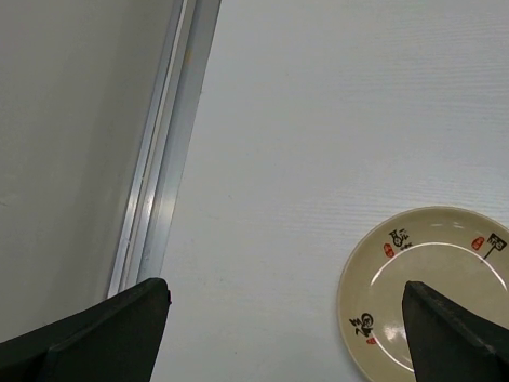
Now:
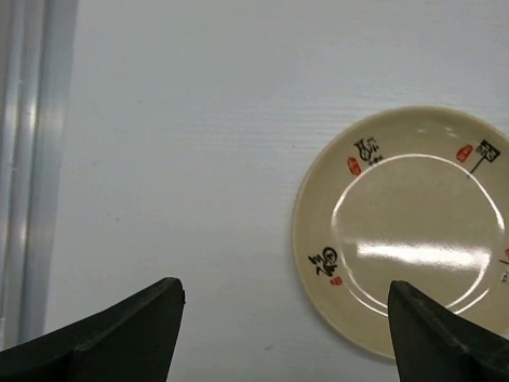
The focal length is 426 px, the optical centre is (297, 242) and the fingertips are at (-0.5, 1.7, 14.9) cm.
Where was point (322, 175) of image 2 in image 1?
[363, 256]
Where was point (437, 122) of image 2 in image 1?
[454, 219]
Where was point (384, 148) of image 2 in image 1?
[412, 237]
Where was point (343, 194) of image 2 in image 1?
[378, 271]
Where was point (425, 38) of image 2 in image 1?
[447, 155]
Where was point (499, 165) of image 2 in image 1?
[506, 253]
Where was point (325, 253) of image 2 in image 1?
[363, 317]
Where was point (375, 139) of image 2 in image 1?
[406, 230]
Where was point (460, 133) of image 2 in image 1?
[474, 227]
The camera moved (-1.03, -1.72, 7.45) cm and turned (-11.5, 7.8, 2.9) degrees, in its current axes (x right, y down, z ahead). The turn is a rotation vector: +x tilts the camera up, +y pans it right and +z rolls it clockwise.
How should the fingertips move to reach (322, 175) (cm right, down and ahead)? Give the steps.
In image 1: (363, 256)
Lens distortion: small
With the camera's turn undone = (363, 256) rotated by (11.5, -7.8, -2.9) degrees = (303, 168)
Shift in x = 303 - 322 = -19 px
Pixels from centre = 303 - 297 = 6 px
Depth = (focal length * move right - pixels from centre * move ahead) / shift = (426 * (-1.03) - 6 * 7.45) / (-19) = (-438.78 - 44.7) / (-19) = -483.48 / (-19) = 25.4 cm
Right of the camera = (x - centre x) * depth / focal length = (322 - 297) * 25.4 / 426 = 1.5 cm
Down from the camera = (y - centre y) * depth / focal length = (175 - 242) * 25.4 / 426 = -4.0 cm
From the fingertips = (right, down, depth) - fingertips = (1.5, -4.0, 25.4) - (-0.5, 1.7, 14.9) = (2.0, -5.7, 10.5) cm
If I closed now, would that point be between the fingertips? no
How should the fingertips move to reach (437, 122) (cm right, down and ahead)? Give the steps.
In image 1: (454, 219)
Lens distortion: small
With the camera's turn undone = (454, 219) rotated by (11.5, -7.8, -2.9) degrees = (391, 127)
Shift in x = 391 - 437 = -46 px
Pixels from centre = 391 - 297 = 94 px
Depth = (focal length * move right - pixels from centre * move ahead) / shift = (426 * (-1.03) - 94 * 7.45) / (-46) = (-438.78 - 700.3) / (-46) = -1139.08 / (-46) = 24.8 cm
Right of the camera = (x - centre x) * depth / focal length = (437 - 297) * 24.8 / 426 = 8.2 cm
Down from the camera = (y - centre y) * depth / focal length = (122 - 242) * 24.8 / 426 = -7.0 cm
From the fingertips = (right, down, depth) - fingertips = (8.2, -7.0, 24.8) - (-0.5, 1.7, 14.9) = (8.7, -8.7, 9.9) cm
If I closed now, would that point be between the fingertips? no
